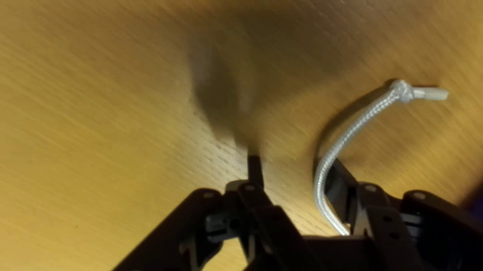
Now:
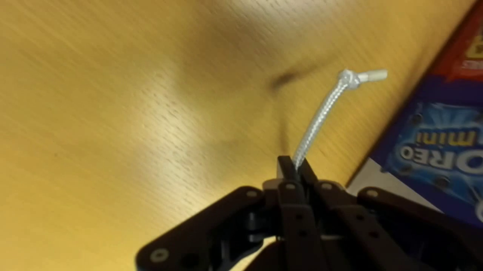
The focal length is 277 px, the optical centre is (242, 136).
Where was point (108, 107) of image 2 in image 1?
[121, 179]
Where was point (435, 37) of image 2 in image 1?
out of view
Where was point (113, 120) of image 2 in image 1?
[128, 191]
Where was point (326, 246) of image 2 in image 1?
on the gripper
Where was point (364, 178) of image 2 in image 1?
hidden
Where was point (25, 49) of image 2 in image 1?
[27, 128]
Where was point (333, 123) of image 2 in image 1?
[397, 186]
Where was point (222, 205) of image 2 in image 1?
on the gripper
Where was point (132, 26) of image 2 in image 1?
[135, 96]
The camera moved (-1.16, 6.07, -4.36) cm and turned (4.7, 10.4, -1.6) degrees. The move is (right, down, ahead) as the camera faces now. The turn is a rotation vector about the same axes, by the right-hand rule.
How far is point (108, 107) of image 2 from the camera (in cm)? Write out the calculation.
Match in image 1: (121, 179)
Lens distortion: small
Corrected for the turn = (121, 179) rotated by (-4.7, -10.4, 1.6) degrees = (51, 204)
Disparity in y = 204 − 107 = 97 px
Pixels from centre = 204 − 136 = 68 px
Depth = (focal length × move down − pixels from centre × move ahead) ÷ disparity = (277 × 6.07 − 68 × (-4.36)) ÷ 97 = (1681.39 − (-296.48)) ÷ 97 = 1977.87 ÷ 97 = 20.4 cm
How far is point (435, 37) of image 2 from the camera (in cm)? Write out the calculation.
Match in image 1: out of view, so can't triangulate
Depth ≈ 21.3 cm
